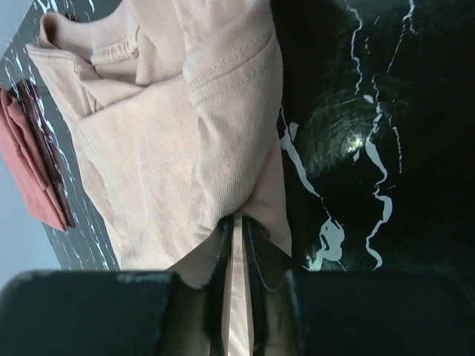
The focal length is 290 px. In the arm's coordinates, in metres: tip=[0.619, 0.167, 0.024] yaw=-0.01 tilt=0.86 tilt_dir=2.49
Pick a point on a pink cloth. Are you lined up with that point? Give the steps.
Pink cloth: pixel (18, 148)
Where the gripper would land if lowered straight down: (247, 213)
Offset right in the picture ≈ -0.444 m
Offset up in the picture ≈ -0.047 m (measured in the arm's xy plane; from this camera angle, the point appears above the landing spot)
Picture right, in the arm's axes = (cos(yaw), sin(yaw)) = (cos(-0.01), sin(-0.01)) = (1.000, -0.010)
Picture up, in the arm's axes = (-sin(yaw), cos(yaw)) = (0.010, 1.000)
Move = offset right × picture right + offset up × picture up = -0.444 × (1.000, -0.010) + (-0.047) × (0.010, 1.000) = (-0.444, -0.043) m
New position = tip + move = (0.619, 0.167) + (-0.444, -0.043) = (0.175, 0.124) m
Distance to move = √((-0.444)² + (-0.043)²) = 0.446 m
Lined up (within 0.02 m)? 0.446 ≥ 0.02, so no
